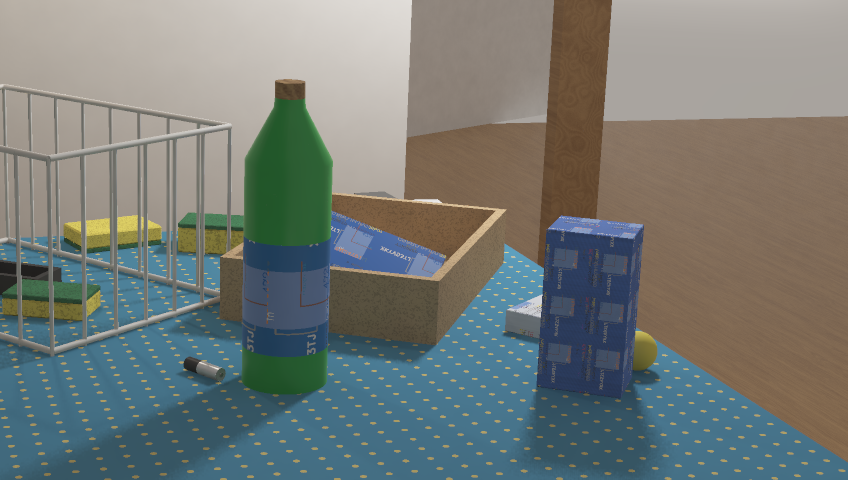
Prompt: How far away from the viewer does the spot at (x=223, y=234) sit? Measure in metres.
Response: 2.0 m

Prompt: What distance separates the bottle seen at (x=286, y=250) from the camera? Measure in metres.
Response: 1.5 m

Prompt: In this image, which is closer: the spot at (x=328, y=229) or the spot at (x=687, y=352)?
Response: the spot at (x=328, y=229)

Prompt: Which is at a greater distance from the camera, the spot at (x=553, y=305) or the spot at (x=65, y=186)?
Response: the spot at (x=65, y=186)

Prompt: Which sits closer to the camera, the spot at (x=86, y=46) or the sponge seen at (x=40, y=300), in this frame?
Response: the sponge seen at (x=40, y=300)

